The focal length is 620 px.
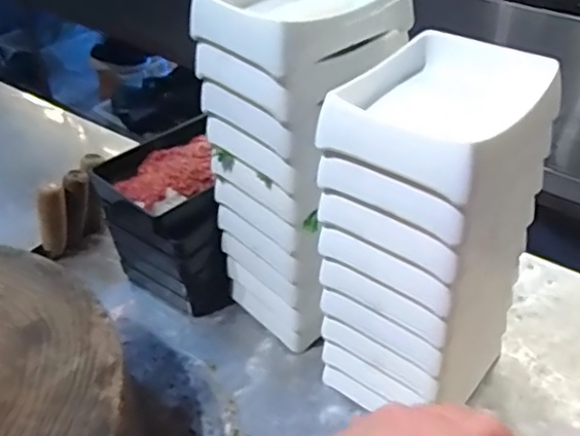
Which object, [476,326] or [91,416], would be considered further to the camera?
[476,326]

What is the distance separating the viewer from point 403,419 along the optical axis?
0.356 meters

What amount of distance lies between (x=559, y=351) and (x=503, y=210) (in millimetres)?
262

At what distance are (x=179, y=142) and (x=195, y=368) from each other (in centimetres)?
26.5

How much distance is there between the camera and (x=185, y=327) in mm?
703

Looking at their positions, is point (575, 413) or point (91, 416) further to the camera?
point (575, 413)

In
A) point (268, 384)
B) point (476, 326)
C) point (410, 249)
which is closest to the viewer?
point (410, 249)

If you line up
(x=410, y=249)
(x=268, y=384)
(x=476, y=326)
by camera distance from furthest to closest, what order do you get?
(x=268, y=384) > (x=476, y=326) > (x=410, y=249)

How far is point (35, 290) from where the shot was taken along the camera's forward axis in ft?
1.950

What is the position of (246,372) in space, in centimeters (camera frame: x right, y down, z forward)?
(-4.6, 16.3, 65.0)

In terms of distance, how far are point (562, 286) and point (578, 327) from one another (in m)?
0.078

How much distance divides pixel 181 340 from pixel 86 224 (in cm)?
24.3

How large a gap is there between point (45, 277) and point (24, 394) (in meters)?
0.135

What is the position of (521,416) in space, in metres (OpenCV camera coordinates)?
(0.221, 0.190, 0.589)

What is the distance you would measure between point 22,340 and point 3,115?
674 mm

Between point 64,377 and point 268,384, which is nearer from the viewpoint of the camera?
point 64,377

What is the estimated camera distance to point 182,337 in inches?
27.11

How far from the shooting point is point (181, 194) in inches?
26.12

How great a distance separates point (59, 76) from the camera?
245.2 cm

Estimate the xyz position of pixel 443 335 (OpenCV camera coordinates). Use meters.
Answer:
(0.120, 0.092, 0.484)

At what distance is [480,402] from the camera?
0.606 metres

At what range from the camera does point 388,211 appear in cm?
44.5

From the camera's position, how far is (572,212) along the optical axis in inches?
44.23
